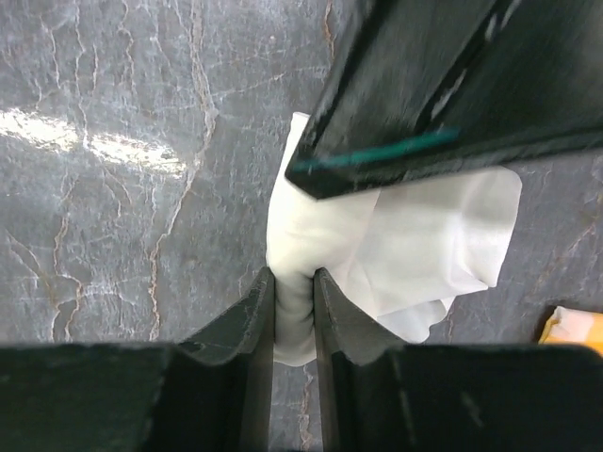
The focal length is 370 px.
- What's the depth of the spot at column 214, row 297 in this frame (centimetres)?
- approximately 16 centimetres
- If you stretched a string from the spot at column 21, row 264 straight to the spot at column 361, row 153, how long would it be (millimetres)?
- approximately 136 millimetres
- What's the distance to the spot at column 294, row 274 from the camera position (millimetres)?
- approximately 138 millimetres
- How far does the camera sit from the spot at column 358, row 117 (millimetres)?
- approximately 84 millimetres
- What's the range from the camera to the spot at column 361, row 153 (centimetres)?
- approximately 9 centimetres
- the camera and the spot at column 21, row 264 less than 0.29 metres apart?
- yes
